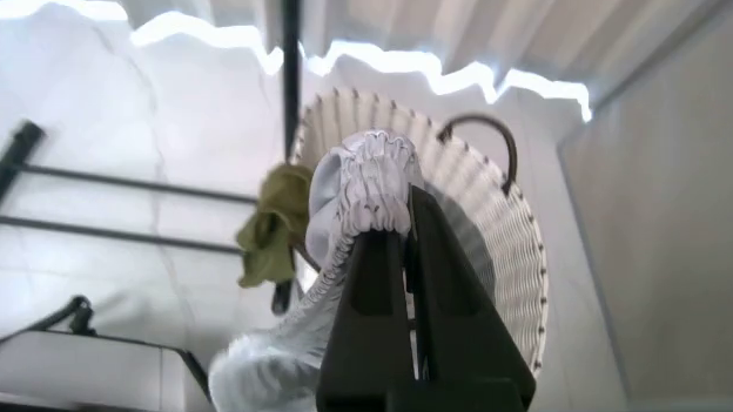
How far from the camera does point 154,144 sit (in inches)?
41.08

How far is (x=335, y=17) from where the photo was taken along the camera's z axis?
1.14 metres

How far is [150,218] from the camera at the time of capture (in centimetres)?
94.8

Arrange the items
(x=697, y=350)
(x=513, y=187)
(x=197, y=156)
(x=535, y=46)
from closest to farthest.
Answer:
(x=513, y=187), (x=697, y=350), (x=197, y=156), (x=535, y=46)

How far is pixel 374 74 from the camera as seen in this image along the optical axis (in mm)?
1282

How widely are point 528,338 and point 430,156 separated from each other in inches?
13.13

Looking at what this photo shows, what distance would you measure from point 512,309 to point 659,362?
0.54 metres

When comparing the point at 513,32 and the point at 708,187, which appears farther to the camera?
the point at 513,32

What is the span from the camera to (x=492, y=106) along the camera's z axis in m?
1.31

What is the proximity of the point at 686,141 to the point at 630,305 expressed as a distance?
41.3 centimetres

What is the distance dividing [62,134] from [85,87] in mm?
168

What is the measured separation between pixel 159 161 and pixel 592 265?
1.23 meters

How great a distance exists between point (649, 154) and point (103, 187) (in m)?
1.39

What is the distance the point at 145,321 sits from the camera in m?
0.84

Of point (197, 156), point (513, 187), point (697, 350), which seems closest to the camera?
point (513, 187)

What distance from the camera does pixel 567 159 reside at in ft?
3.98

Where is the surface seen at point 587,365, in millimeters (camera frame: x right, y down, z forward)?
(547, 395, 928)

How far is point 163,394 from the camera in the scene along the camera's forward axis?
548mm

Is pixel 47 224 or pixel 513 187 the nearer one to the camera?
pixel 513 187

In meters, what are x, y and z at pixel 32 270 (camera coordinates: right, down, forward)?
(-0.757, 0.147, 0.853)

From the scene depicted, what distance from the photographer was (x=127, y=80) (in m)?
1.12

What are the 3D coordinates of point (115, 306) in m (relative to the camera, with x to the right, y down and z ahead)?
(-0.561, 0.226, 0.844)

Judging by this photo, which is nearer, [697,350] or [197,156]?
[697,350]
